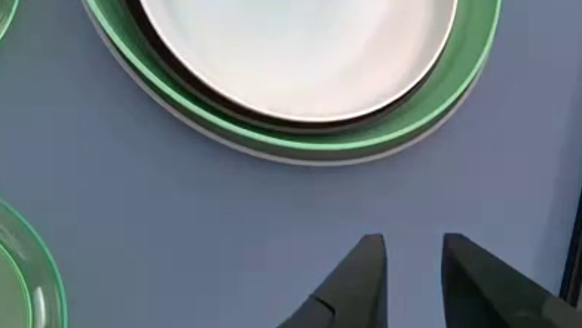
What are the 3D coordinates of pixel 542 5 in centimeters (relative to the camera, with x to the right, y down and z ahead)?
(20.0, -12.7, 36.1)

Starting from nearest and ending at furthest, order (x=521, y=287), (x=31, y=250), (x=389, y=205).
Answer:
(x=521, y=287)
(x=31, y=250)
(x=389, y=205)

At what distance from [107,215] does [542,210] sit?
0.287 meters

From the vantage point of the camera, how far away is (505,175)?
1.072 ft

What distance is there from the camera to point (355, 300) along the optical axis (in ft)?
0.231

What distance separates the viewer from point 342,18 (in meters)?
0.303

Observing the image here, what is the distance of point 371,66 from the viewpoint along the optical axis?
29.0cm

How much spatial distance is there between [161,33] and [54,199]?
10.2 centimetres

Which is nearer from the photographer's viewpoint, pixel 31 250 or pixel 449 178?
pixel 31 250

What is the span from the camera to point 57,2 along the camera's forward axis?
0.915 ft

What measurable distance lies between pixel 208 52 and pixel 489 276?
0.764ft

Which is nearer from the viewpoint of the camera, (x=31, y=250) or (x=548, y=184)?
(x=31, y=250)

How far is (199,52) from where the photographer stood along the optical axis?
0.276m

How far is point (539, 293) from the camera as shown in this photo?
0.228 ft

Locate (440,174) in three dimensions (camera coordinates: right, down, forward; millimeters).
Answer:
(101, 7, 315)

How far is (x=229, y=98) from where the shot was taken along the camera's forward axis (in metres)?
0.265

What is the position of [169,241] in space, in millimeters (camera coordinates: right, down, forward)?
(-65, 43, 275)

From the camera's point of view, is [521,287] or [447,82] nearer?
[521,287]

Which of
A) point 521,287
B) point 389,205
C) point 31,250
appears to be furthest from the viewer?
point 389,205

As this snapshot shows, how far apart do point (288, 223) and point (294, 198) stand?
0.051 feet

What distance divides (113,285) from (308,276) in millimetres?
106

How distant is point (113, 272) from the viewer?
26.8 centimetres

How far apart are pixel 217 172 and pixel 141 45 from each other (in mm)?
78
